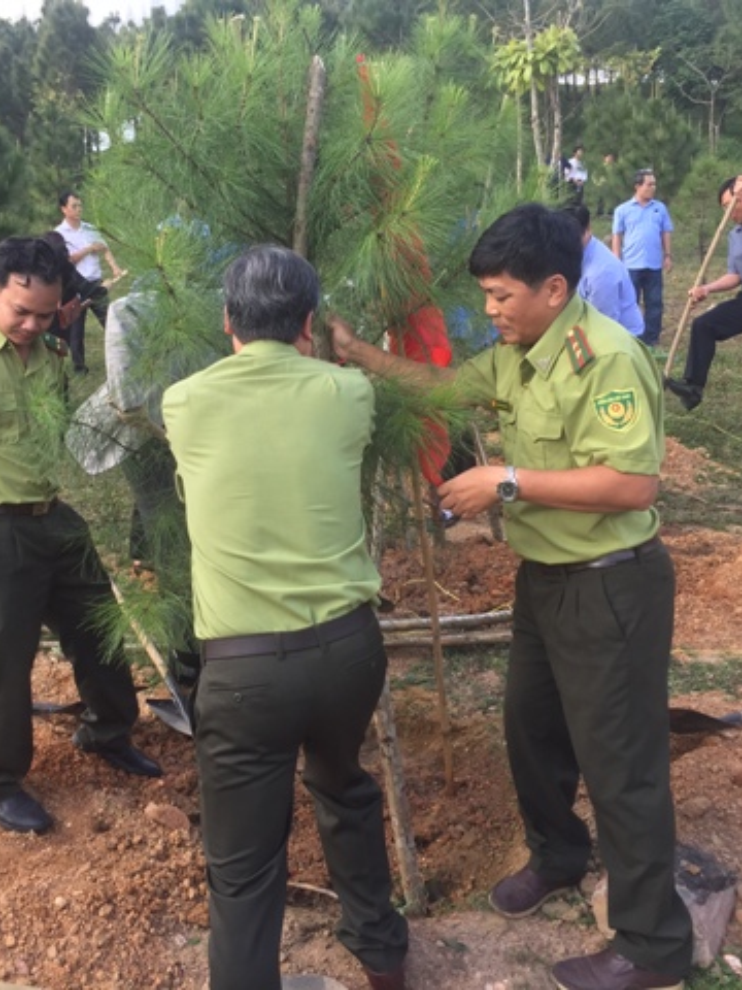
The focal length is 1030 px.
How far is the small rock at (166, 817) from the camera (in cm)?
306.6
